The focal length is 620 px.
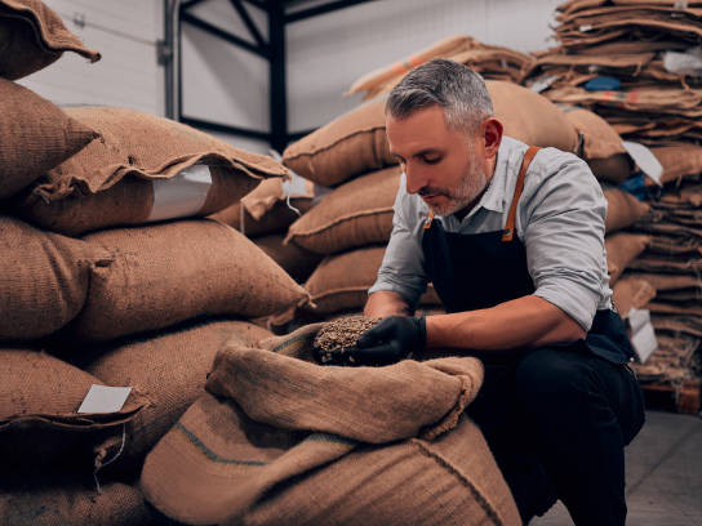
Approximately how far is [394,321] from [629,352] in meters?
0.57

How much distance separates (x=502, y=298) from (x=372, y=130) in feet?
3.34

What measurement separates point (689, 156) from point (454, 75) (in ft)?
6.63

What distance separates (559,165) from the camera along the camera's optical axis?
4.15 ft

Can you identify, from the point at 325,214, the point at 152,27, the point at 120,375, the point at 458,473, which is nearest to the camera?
the point at 458,473

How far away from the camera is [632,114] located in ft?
9.52

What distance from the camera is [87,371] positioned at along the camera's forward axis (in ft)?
4.41

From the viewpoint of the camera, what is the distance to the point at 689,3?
271 cm

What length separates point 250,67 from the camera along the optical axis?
6.08m

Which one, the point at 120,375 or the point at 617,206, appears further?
the point at 617,206

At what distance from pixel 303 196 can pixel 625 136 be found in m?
1.56

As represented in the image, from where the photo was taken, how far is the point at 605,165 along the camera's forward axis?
2.53 meters

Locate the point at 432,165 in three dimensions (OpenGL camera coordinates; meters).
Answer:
(0.17, 0.20, -1.25)

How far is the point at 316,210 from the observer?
2428 millimetres

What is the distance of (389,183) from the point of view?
7.15 feet

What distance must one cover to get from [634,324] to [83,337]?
211 cm

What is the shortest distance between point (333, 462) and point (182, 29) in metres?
5.07

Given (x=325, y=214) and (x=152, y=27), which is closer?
(x=325, y=214)

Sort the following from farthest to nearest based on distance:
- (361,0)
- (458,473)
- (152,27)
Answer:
(361,0), (152,27), (458,473)

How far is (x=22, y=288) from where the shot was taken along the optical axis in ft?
3.73

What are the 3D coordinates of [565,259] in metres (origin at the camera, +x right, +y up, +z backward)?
(0.40, 0.01, -1.16)

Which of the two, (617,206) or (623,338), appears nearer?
(623,338)

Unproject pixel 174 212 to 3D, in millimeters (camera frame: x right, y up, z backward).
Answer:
(-436, 126, -1540)
